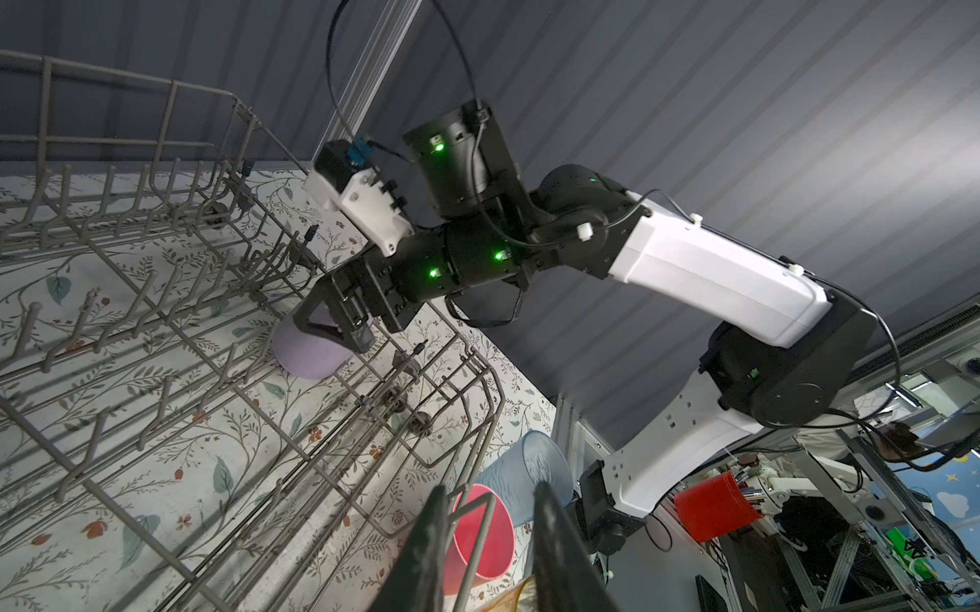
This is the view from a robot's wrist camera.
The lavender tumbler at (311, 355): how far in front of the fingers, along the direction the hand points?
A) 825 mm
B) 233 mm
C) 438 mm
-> B)
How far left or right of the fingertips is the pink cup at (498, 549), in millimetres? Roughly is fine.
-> right: 9 mm
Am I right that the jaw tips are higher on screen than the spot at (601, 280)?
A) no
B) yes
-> A)
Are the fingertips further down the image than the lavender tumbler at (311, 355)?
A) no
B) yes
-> B)
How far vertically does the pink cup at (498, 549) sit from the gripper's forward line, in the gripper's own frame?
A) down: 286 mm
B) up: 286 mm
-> A)
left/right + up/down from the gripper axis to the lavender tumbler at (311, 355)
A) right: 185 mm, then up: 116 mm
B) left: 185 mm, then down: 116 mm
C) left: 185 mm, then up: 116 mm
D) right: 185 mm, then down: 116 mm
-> B)
